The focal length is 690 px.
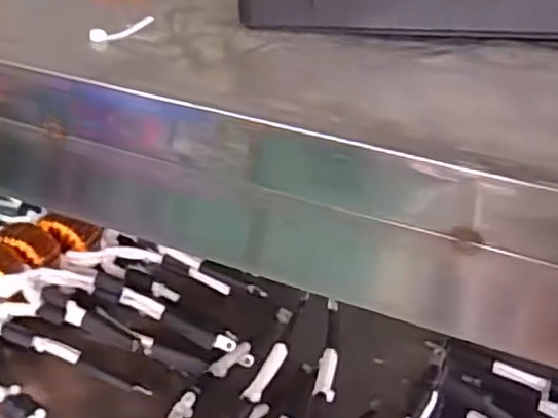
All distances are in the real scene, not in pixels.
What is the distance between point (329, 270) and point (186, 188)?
60 millimetres

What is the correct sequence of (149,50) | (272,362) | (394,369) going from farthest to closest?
(394,369)
(272,362)
(149,50)

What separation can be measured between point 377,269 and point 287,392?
0.367 m

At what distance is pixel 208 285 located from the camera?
752 mm

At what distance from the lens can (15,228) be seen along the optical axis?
27.67 inches

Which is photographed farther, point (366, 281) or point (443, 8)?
point (443, 8)

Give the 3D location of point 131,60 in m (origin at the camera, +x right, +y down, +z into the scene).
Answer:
(-0.065, -0.065, 0.299)

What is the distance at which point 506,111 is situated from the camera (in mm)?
276

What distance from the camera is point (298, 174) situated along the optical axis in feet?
0.804

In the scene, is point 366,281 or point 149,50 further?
point 149,50

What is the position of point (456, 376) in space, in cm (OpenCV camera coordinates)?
(17.3, 16.3, 67.4)

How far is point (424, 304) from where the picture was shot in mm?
229

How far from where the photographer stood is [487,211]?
22.4 cm

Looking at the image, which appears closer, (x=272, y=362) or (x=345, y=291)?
(x=345, y=291)

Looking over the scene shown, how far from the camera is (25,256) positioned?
0.680 m

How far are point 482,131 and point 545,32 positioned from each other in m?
0.112

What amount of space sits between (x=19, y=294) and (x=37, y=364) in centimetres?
9.8

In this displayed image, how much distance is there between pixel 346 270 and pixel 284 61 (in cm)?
11.7

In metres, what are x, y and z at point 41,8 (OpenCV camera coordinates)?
(-0.123, -0.104, 0.354)

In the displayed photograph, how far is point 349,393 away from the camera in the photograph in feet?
2.156

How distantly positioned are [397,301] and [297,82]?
4.16 inches

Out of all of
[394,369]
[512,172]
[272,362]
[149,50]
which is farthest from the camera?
[394,369]

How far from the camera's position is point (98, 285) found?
2.199 ft
